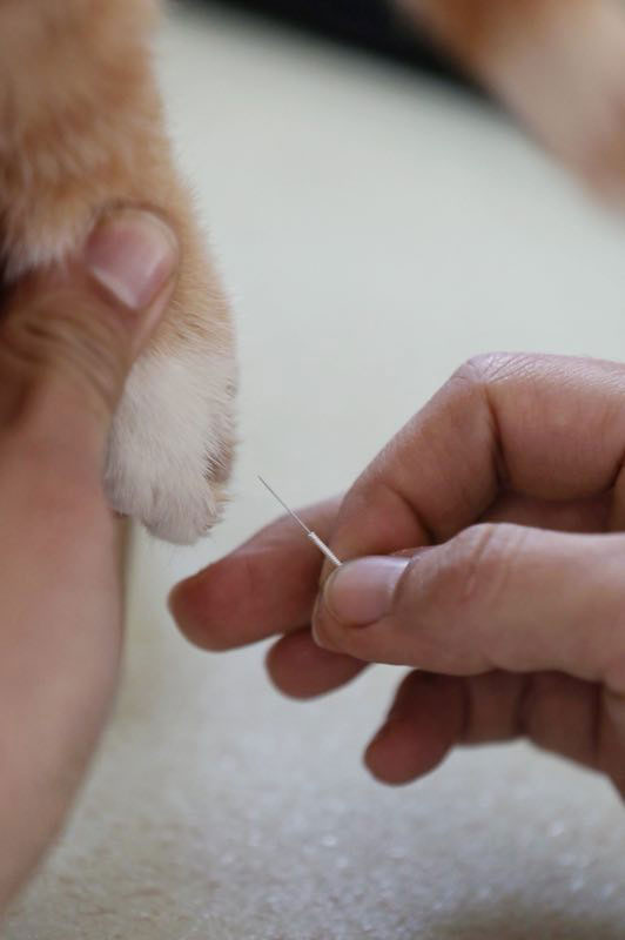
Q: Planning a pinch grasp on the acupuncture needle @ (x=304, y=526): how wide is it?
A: 0.001 metres.
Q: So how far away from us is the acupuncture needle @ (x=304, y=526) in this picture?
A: 0.376 metres.
